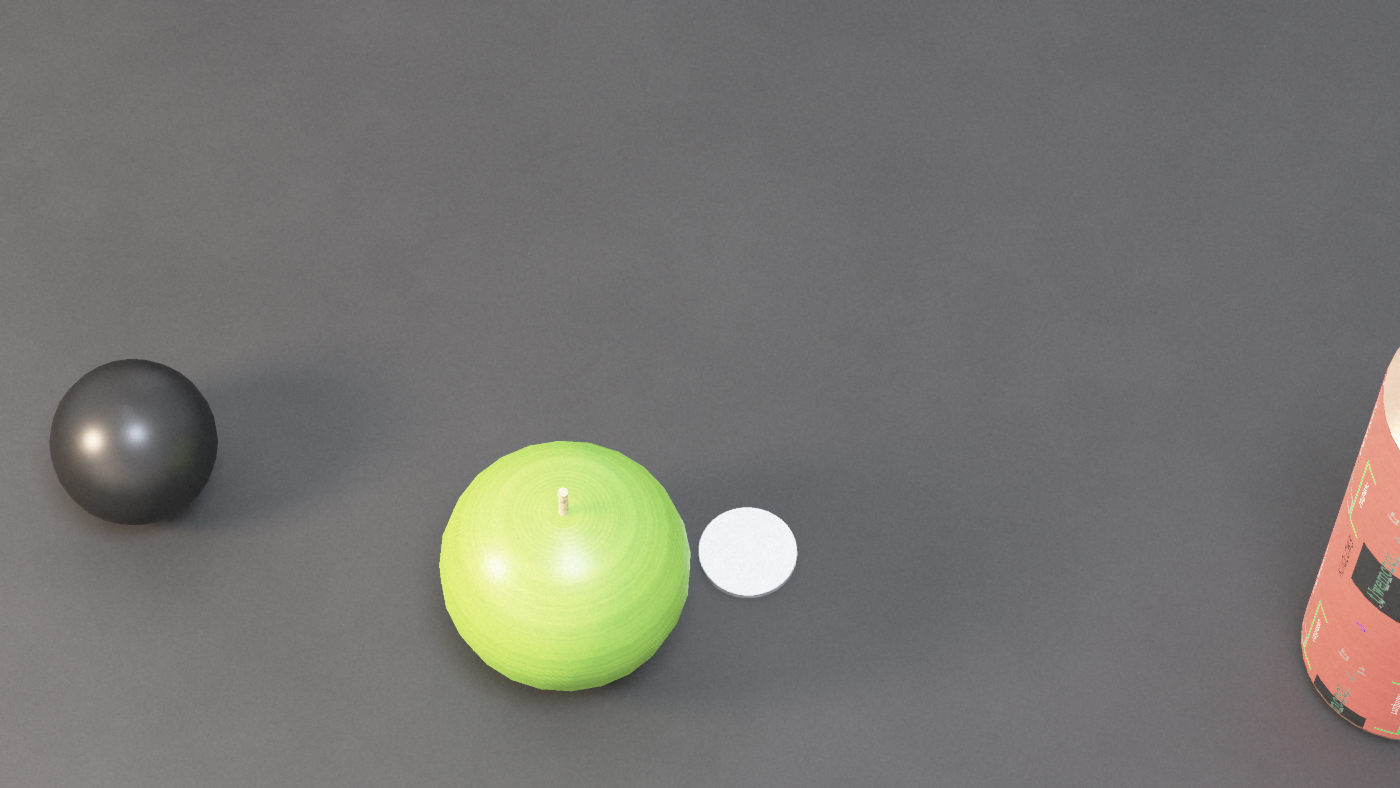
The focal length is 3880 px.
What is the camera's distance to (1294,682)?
3.260ft

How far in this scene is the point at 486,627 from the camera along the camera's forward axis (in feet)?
3.129

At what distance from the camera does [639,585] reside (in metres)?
0.950

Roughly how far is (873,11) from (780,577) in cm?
18.2

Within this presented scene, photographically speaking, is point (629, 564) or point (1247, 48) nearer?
point (629, 564)

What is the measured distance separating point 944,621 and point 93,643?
8.60 inches

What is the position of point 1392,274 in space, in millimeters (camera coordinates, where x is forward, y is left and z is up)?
(1054, -188, 32)

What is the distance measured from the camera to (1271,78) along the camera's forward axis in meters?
1.085

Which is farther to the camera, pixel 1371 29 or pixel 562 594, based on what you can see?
pixel 1371 29

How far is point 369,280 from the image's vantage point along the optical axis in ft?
3.441

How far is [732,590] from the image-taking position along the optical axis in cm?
100.2

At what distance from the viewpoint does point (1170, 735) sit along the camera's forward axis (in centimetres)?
98.6

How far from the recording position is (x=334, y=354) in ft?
3.403

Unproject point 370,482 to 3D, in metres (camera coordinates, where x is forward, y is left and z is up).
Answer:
(1.018, 0.086, -0.023)

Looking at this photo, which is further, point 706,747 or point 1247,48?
point 1247,48

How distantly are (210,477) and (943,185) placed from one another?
0.709 ft

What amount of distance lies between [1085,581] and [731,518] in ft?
0.306

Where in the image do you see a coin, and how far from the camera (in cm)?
[747,552], 100.7 cm
